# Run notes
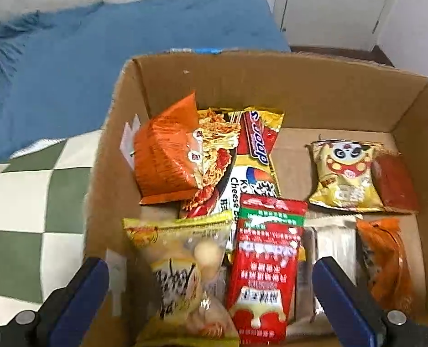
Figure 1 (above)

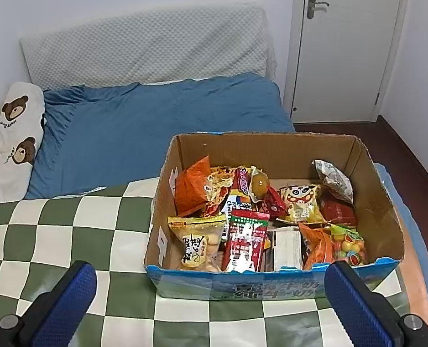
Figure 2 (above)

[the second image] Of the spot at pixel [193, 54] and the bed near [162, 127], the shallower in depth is the bed near [162, 127].
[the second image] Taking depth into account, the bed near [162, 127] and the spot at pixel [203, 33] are 62.2 centimeters apart.
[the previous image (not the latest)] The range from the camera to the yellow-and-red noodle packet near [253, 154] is 24.9 centimeters.
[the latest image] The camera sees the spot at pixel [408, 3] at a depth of 129.2 centimeters.
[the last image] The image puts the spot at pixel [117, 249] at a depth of 40.6 centimeters.
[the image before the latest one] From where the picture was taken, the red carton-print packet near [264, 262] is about 21.8 centimeters away.
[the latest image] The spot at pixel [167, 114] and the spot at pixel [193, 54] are 44.8 centimeters apart.
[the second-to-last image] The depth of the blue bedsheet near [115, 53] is 89.7 centimeters.
